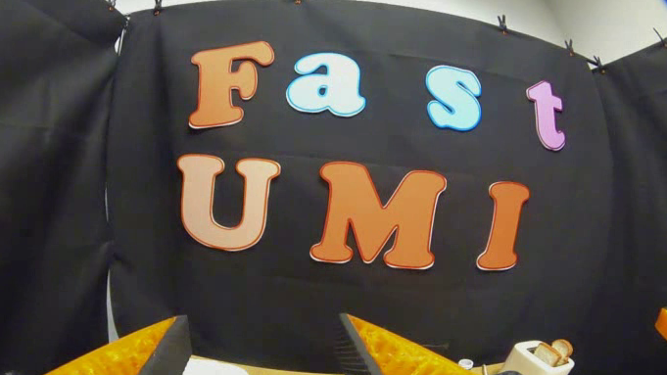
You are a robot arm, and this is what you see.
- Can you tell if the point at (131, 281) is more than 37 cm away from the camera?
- Yes.
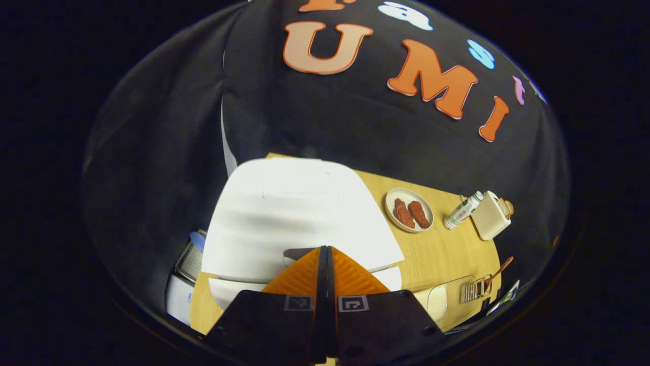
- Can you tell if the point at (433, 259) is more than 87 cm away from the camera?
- No.
